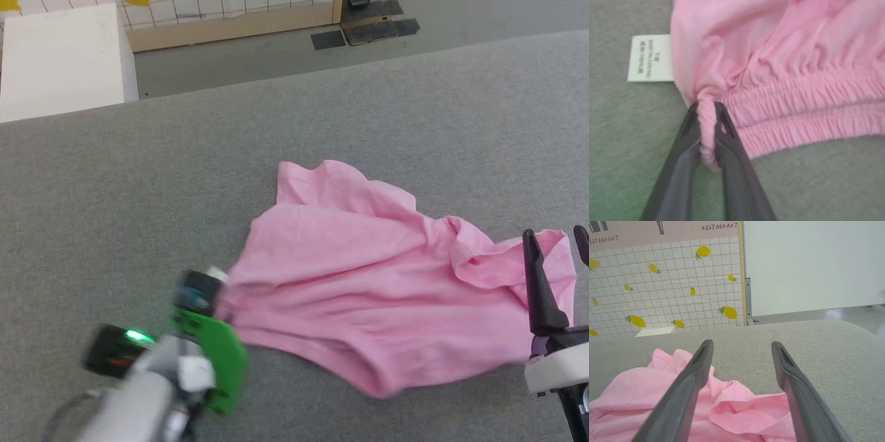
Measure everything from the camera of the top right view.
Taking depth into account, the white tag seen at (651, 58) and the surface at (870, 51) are 12.2cm apart.
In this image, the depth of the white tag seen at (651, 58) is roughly 9.6cm.
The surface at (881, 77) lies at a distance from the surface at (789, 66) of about 5.3cm.
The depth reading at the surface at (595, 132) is 8.8cm.
